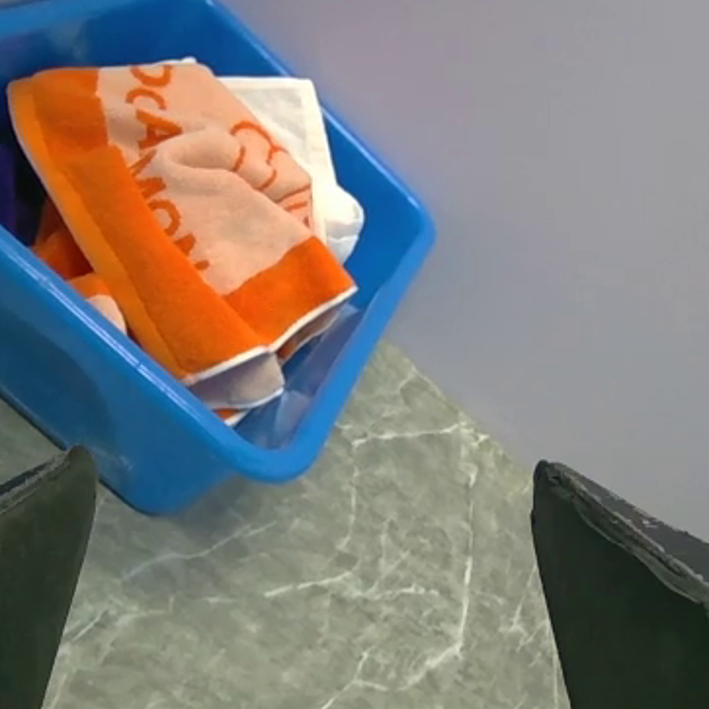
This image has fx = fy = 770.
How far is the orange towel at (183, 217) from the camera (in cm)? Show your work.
Physical span ≈ 24.9 cm
Edge pixels: (29, 78), (315, 335)
Span in the image = √((315 - 29)² + (335 - 78)²) = 385 px
Distance from the camera = focal length · physical span / span in the image = 770 · 24.9 / 385 = 49.8 cm
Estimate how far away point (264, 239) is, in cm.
50.2
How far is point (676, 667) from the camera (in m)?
0.085
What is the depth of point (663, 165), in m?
0.611
